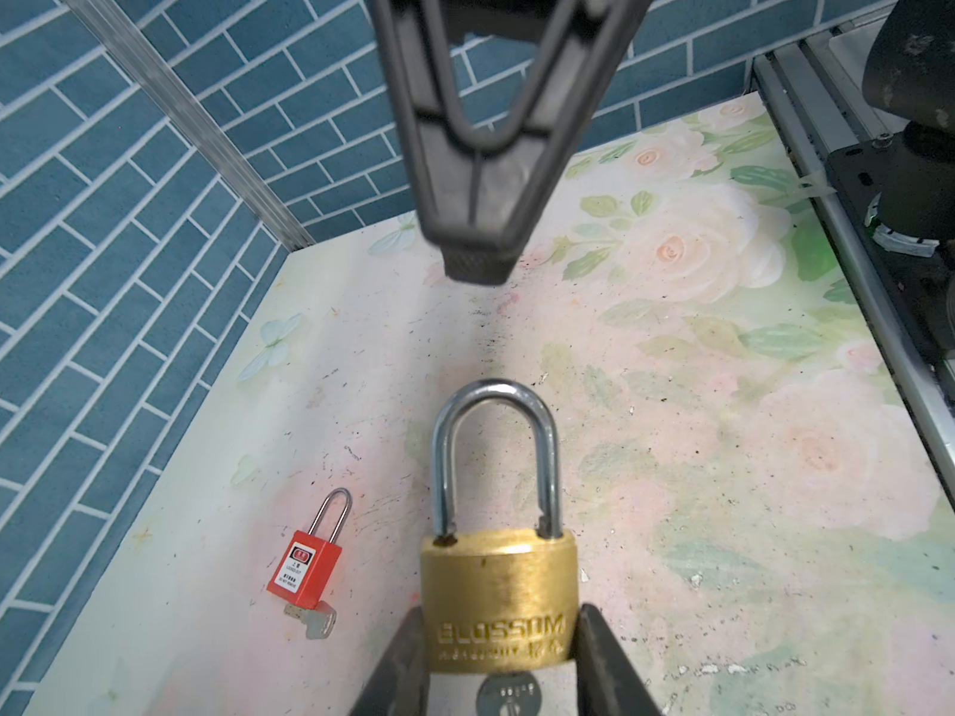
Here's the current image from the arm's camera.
how wide would u say the safety padlock @ (302, 573) is
Roughly is fine.
=> 4 centimeters.
Exceeds 1 centimeter in width: the brass padlock @ (498, 577)?
=> Yes.
